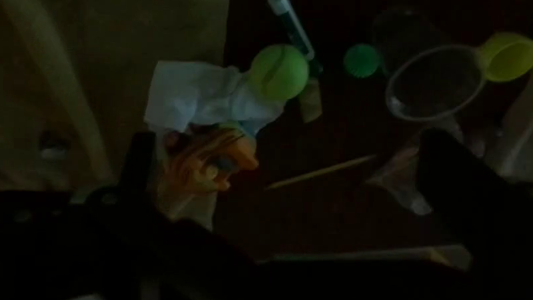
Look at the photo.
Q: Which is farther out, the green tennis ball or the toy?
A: the toy
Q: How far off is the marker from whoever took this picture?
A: 51.6 cm
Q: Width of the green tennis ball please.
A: 6.7 cm
